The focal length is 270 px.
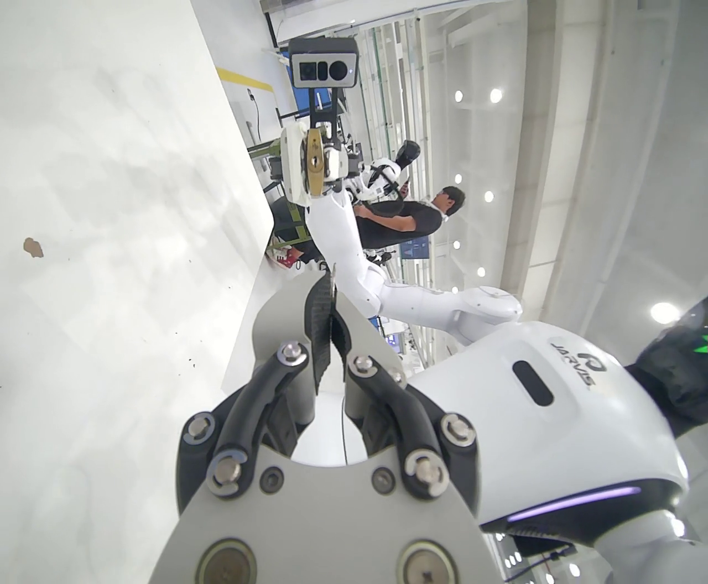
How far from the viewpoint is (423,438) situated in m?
0.066

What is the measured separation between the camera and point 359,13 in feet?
11.903

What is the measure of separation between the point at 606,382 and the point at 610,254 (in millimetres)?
3503

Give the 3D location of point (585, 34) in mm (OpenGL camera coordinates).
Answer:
(2290, 2377, -2054)

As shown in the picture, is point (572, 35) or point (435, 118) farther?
point (435, 118)

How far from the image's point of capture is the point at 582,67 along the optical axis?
2220 mm

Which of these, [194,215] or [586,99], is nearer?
[194,215]

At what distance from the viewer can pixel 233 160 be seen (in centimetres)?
54.0

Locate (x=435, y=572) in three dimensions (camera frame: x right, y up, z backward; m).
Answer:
(0.018, -0.050, -0.044)

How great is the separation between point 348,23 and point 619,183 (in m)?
4.197

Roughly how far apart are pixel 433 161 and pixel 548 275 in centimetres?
288.0

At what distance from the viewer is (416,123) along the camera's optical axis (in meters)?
4.766

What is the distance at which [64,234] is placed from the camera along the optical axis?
0.187 m

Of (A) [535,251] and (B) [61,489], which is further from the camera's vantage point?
(A) [535,251]

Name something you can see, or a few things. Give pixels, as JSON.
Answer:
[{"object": "key", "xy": [332, 275]}]

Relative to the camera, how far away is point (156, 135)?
315 millimetres

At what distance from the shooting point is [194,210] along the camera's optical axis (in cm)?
37.0

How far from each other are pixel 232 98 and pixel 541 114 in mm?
3417
